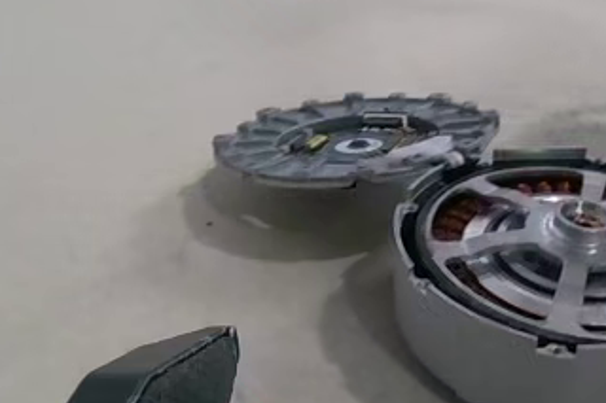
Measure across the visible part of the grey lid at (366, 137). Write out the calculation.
Actual size ≈ 9.2 cm
Edge pixels: (217, 156), (499, 121)
Size in pixels = √((499 - 217)² + (156 - 121)²) = 284 px
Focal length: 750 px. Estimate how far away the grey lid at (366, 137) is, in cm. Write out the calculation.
Depth = focal length × actual size / size in pixels = 750 × 9.2 / 284 = 24.3 cm
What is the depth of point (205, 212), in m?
0.244
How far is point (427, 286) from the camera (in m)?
0.168
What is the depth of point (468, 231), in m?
0.191
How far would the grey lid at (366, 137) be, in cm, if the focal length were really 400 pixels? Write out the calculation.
Depth = focal length × actual size / size in pixels = 400 × 9.2 / 284 = 13.0 cm
